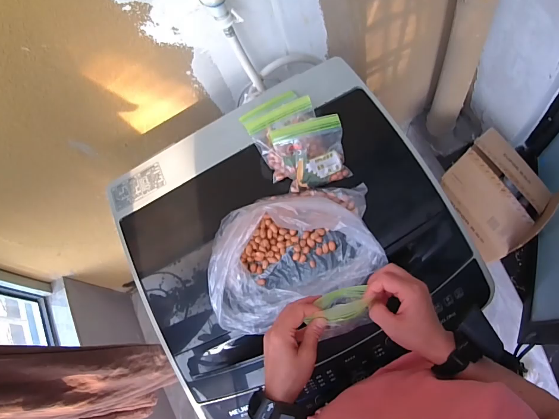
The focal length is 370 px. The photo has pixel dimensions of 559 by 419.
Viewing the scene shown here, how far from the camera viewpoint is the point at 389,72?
103.7cm

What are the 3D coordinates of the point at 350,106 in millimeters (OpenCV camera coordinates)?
(279, -388, 1340)

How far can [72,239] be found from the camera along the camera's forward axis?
3.259 feet

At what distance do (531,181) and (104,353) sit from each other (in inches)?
49.24

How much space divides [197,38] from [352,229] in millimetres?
446

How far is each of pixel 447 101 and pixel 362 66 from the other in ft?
1.275

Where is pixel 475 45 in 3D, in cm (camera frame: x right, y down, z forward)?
(57.4, -44.6, 85.5)

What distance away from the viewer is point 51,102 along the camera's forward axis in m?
0.556

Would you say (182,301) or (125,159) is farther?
(182,301)

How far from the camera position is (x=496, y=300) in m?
1.242

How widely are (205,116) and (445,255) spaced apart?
0.744 meters

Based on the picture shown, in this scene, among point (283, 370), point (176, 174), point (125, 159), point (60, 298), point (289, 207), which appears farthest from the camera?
point (60, 298)

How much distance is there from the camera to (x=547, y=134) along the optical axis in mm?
1118

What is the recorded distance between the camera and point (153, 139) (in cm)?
79.8

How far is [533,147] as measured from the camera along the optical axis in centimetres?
124.0

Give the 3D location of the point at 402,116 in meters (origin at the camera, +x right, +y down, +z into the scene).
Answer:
(0.493, -0.356, 1.353)

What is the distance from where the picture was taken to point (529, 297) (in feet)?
3.552

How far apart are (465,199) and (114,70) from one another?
3.361 ft

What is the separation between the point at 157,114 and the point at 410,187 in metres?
1.075

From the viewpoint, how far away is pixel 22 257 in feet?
3.035

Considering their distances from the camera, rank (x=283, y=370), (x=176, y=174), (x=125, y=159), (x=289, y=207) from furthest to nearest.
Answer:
1. (x=125, y=159)
2. (x=176, y=174)
3. (x=289, y=207)
4. (x=283, y=370)

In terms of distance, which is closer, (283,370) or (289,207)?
(283,370)

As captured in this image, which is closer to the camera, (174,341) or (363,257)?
(363,257)
